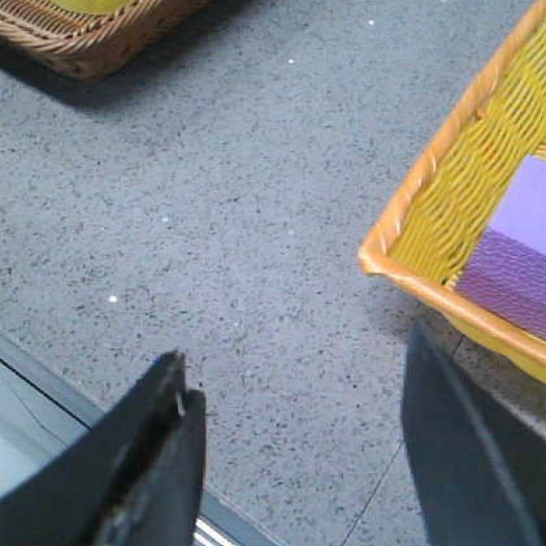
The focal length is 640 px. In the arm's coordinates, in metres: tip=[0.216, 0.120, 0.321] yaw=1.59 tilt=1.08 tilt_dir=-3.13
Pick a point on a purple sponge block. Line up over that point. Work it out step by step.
Purple sponge block: at (544, 263)
Spot straight below the gripper: below the picture
Offset right in the picture ≈ 0.117 m
Offset up in the picture ≈ 0.129 m
Picture right, in the arm's axes = (cos(yaw), sin(yaw)) = (cos(1.59), sin(1.59)) = (-0.019, 1.000)
Picture up, in the arm's axes = (-sin(yaw), cos(yaw)) = (-1.000, -0.019)
Move = offset right · picture right + offset up · picture up = 0.117 · (-0.019, 1.000) + 0.129 · (-1.000, -0.019) = (-0.131, 0.115) m
Goal = tip + move = (0.216, 0.120) + (-0.131, 0.115) = (0.085, 0.235) m
Length of the move = √((-0.131)² + 0.115²) = 0.174 m
Lined up to begin with (within 0.02 m)? 0.174 ≥ 0.02, so no
